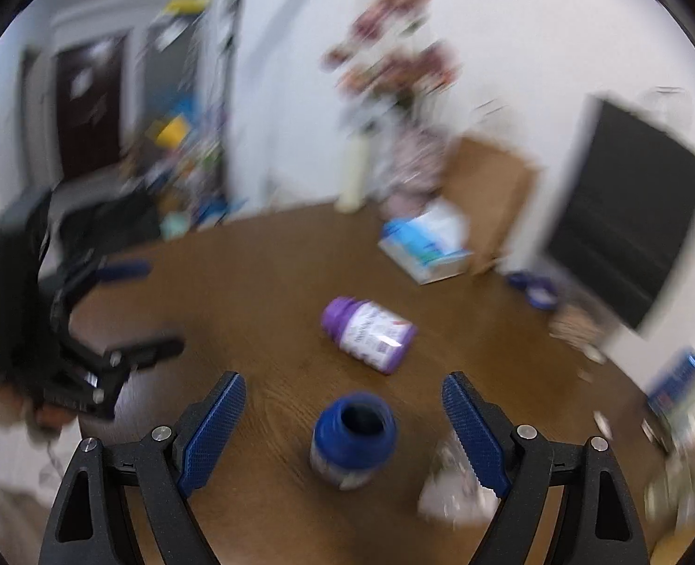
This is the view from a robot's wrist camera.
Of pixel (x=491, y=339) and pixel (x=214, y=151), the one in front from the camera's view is pixel (x=491, y=339).
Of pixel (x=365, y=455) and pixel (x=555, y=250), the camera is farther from pixel (x=555, y=250).
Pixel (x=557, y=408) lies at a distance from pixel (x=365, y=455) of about 13.1 in.
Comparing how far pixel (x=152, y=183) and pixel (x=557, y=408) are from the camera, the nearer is pixel (x=557, y=408).
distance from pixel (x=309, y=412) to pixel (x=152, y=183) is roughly 105.0 in
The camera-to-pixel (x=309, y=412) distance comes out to 10.6 in.
